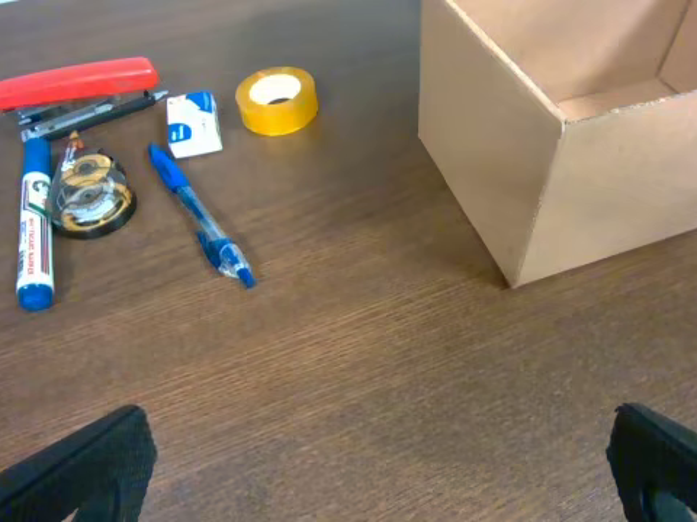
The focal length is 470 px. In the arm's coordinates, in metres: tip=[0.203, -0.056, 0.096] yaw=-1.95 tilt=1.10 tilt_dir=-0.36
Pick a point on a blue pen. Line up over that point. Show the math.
Blue pen: pixel (222, 253)
Going straight down, the gripper lands at: (395, 517)
Offset right in the image ≈ -0.093 m
Offset up in the image ≈ 0.125 m
Image right, in the arm's axes = (cos(yaw), sin(yaw)) = (cos(-1.95), sin(-1.95)) = (-0.370, -0.929)
Image up, in the arm's axes = (-sin(yaw), cos(yaw)) = (0.929, -0.370)
Move = offset right × image right + offset up × image up = -0.093 × (-0.370, -0.929) + 0.125 × (0.929, -0.370) = (0.151, 0.040) m
Goal = tip + move = (0.203, -0.056) + (0.151, 0.040) = (0.354, -0.016) m
Distance to move = √(0.151² + 0.040²) = 0.156 m
Lined up already (within 0.02 m)? 0.156 ≥ 0.02, so no
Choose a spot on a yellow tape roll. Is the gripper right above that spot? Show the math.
Yellow tape roll: pixel (278, 100)
Going straight down, the gripper lands at: (395, 517)
Offset right in the image ≈ -0.079 m
Offset up in the image ≈ 0.249 m
Image right, in the arm's axes = (cos(yaw), sin(yaw)) = (cos(-1.95), sin(-1.95)) = (-0.370, -0.929)
Image up, in the arm's axes = (-sin(yaw), cos(yaw)) = (0.929, -0.370)
Move = offset right × image right + offset up × image up = -0.079 × (-0.370, -0.929) + 0.249 × (0.929, -0.370) = (0.261, -0.019) m
Goal = tip + move = (0.203, -0.056) + (0.261, -0.019) = (0.464, -0.075) m
Distance to move = √(0.261² + (-0.019)²) = 0.262 m
Lined up (within 0.02 m)? 0.262 ≥ 0.02, so no
